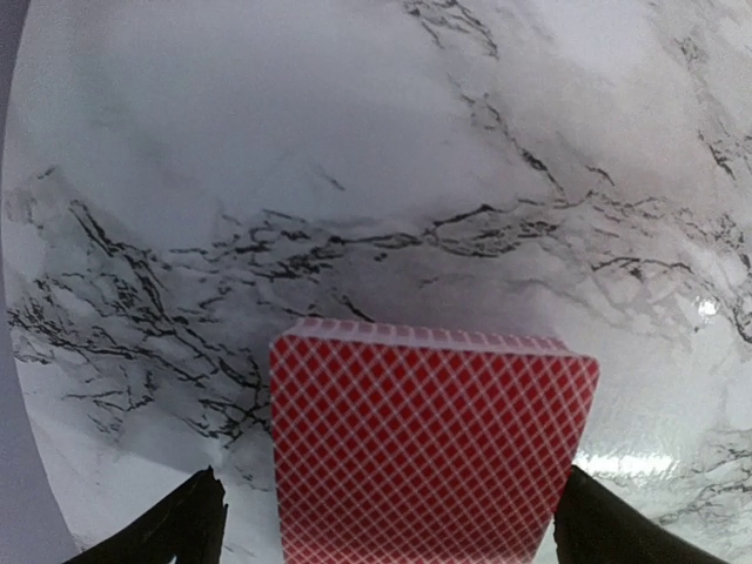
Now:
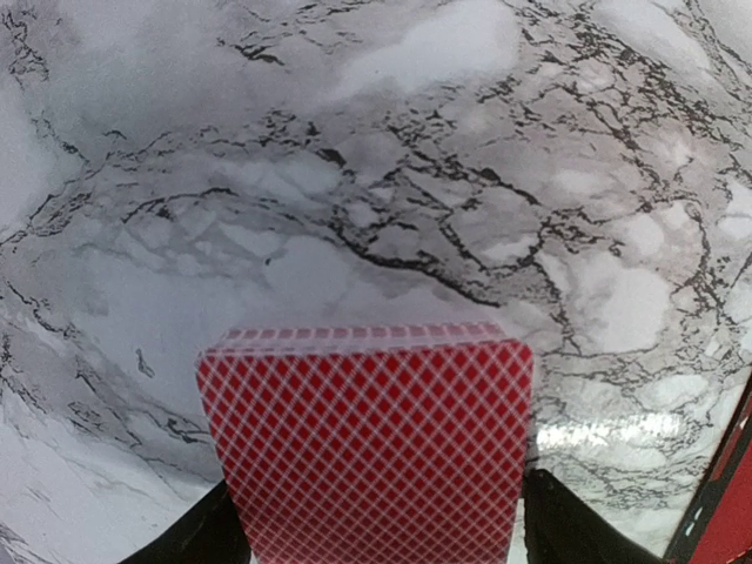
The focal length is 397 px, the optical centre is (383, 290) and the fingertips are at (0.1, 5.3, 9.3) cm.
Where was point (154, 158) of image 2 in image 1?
[639, 217]
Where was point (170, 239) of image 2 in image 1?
[635, 298]
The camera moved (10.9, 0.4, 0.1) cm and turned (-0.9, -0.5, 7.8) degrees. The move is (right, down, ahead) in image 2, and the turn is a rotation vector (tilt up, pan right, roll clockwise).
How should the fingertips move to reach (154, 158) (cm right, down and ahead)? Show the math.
In image 1: (639, 217)
Lens distortion: too large to triangulate
Estimated depth ~ 7.6 cm
Right of the camera ~ -5.2 cm
Down from the camera ~ -3.0 cm
Offset = (right, down, depth) - fingertips = (-5.2, -3.0, 7.6) - (0.1, 5.3, 9.3) = (-5.3, -8.3, -1.7) cm
Is that point where the fingertips would close? no
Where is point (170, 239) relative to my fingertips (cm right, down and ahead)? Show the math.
In image 1: (635, 298)
Lens distortion: too large to triangulate
Estimated depth ~ 8.1 cm
Right of the camera ~ -4.8 cm
Down from the camera ~ -1.1 cm
Offset = (right, down, depth) - fingertips = (-4.8, -1.1, 8.1) - (0.1, 5.3, 9.3) = (-4.9, -6.4, -1.2) cm
Is that point where the fingertips would close? no
